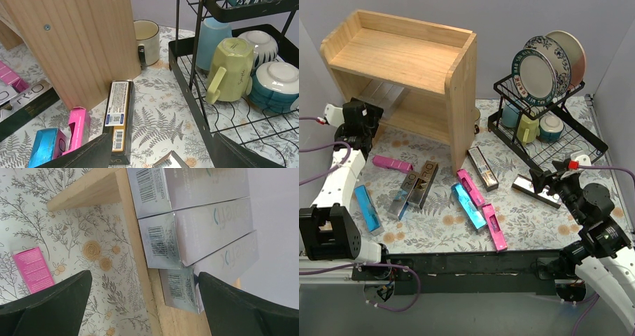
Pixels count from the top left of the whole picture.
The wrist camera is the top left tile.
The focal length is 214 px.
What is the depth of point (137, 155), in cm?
41.1
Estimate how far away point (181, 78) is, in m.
0.46
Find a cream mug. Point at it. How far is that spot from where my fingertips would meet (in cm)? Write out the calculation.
Where the fingertips would meet: at (161, 138), depth ≈ 14.9 cm
Cream mug: at (146, 41), depth ≈ 49.5 cm
Ahead = object depth − fingertip depth = 49.5 − 14.9 = 34.6 cm
Right of the fingertips ≈ -3.9 cm
Down from the fingertips ≈ -18.2 cm
Straight-line distance = √(ahead² + right² + down²) = √(34.6² + (-3.9)² + (-18.2)²) = 39.3 cm
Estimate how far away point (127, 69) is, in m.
0.50
